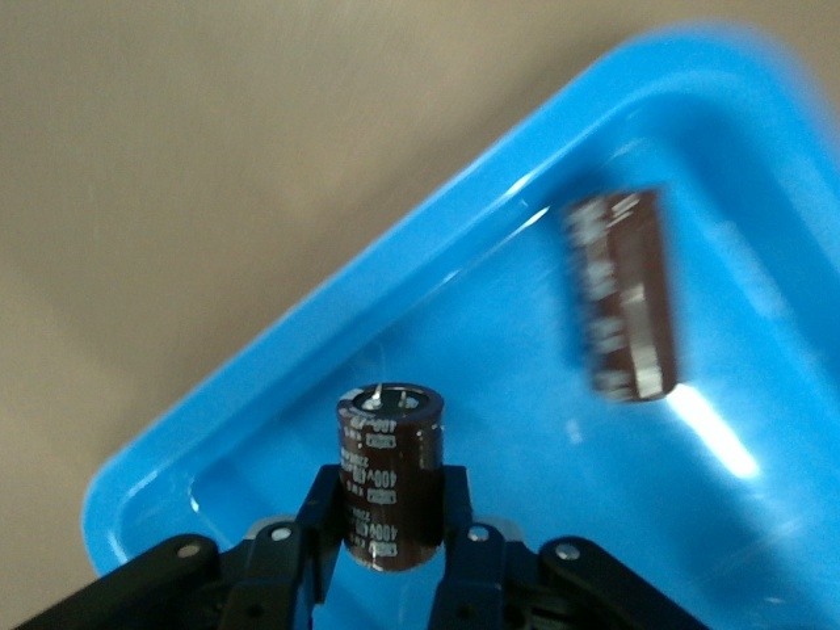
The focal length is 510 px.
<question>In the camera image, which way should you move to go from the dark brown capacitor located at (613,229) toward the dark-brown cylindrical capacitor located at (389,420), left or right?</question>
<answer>left</answer>
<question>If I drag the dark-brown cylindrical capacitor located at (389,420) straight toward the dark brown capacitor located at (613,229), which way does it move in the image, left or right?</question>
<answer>right</answer>
